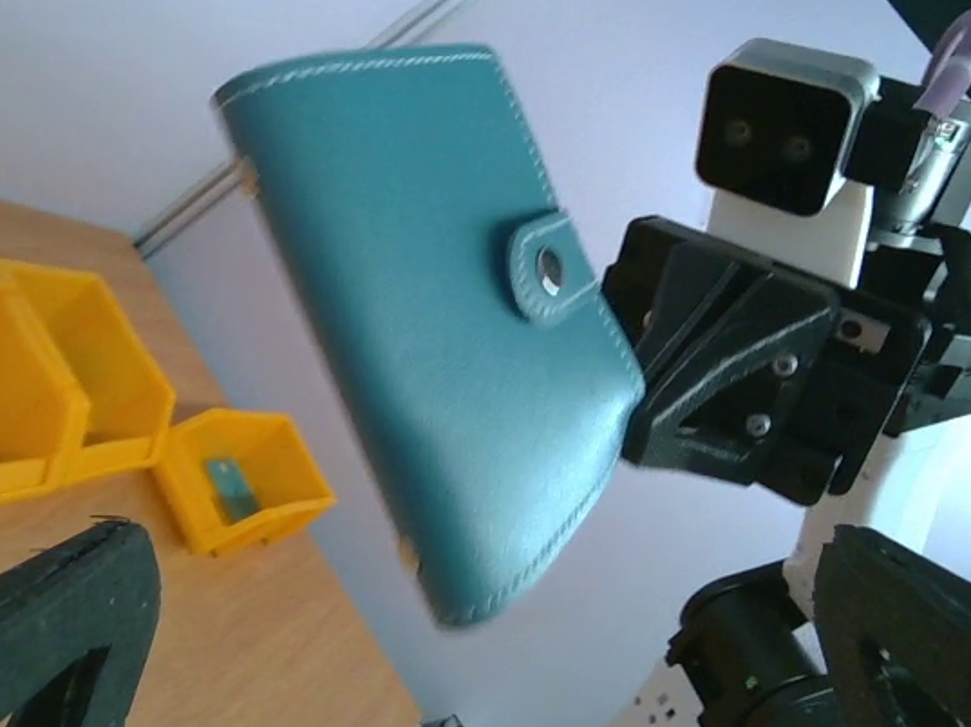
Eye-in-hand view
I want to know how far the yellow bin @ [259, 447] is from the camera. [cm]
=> 79.9 centimetres
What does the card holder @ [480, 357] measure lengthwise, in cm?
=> 10.2 centimetres
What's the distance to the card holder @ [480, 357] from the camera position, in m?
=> 0.135 metres
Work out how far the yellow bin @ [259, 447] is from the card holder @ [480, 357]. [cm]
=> 72.4 centimetres
